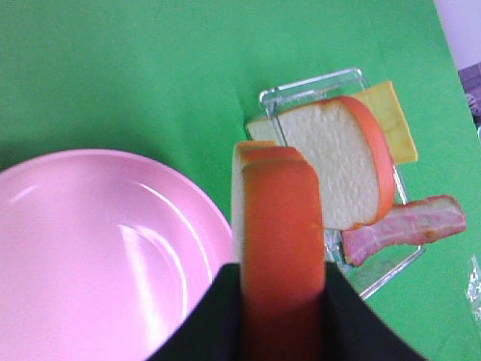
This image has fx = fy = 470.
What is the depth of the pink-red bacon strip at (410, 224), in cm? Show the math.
True size ≈ 11.5 cm
Edges: (344, 246), (461, 208)
Apparent size = sqrt((461 - 344)^2 + (246 - 208)^2) = 123 px
Distance from the camera = focal length * true size / apparent size = 470 * 11.5 / 123 = 43.9 cm
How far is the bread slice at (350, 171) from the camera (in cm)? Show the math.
True size ≈ 9.4 cm
Edges: (319, 101), (373, 222)
Apparent size = sqrt((373 - 319)^2 + (222 - 101)^2) = 133 px
Distance from the camera = focal length * true size / apparent size = 470 * 9.4 / 133 = 33.2 cm
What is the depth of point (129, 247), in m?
0.334
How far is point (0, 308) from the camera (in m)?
0.273
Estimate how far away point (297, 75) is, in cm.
47.3
